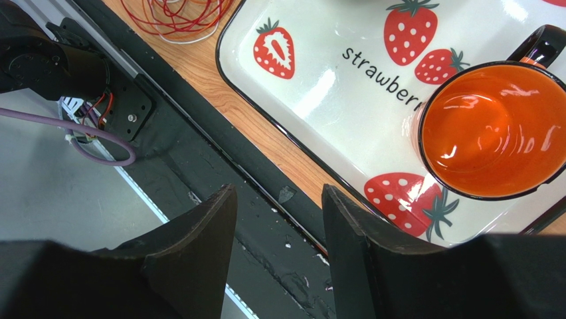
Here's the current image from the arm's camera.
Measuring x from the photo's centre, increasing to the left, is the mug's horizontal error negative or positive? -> negative
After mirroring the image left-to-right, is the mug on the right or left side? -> left
